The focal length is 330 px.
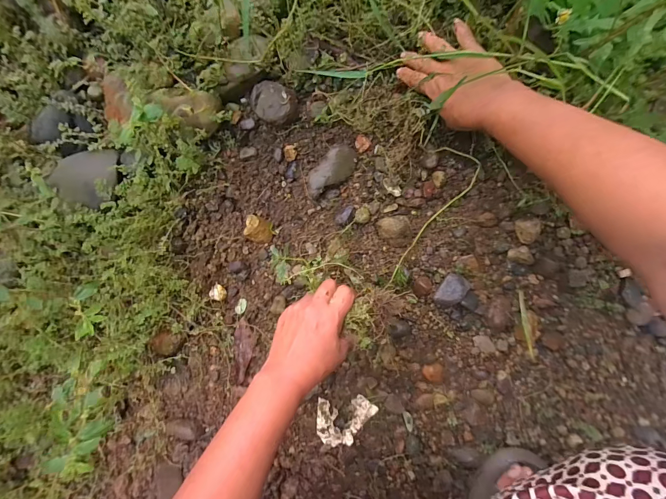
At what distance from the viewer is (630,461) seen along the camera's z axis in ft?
0.641

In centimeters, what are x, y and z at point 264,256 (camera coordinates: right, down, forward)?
(-10.7, 1.1, 51.4)

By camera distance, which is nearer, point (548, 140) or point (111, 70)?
point (548, 140)

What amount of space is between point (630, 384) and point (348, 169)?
1.620ft

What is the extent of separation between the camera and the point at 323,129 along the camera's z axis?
0.503 m

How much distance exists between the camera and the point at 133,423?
0.545 m

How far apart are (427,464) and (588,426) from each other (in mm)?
230

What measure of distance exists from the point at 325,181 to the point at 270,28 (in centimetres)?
24.8

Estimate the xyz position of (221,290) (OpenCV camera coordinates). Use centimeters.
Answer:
(-18.0, 6.6, 52.4)

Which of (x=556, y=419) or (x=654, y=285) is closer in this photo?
(x=654, y=285)

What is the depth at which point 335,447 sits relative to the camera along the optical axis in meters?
0.491

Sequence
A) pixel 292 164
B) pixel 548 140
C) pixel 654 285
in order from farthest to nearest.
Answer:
1. pixel 292 164
2. pixel 548 140
3. pixel 654 285

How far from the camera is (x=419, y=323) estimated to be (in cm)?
48.4

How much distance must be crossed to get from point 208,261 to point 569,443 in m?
0.591

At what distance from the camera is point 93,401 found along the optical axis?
30.8 cm

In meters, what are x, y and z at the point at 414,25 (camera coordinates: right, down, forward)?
(0.110, -0.302, 0.438)

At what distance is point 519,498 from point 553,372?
32.2 centimetres

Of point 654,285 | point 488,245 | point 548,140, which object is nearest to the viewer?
point 654,285

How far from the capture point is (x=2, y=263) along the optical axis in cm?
54.1

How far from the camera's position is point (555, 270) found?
1.468ft

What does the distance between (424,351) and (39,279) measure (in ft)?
1.973

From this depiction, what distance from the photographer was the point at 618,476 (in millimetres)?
188
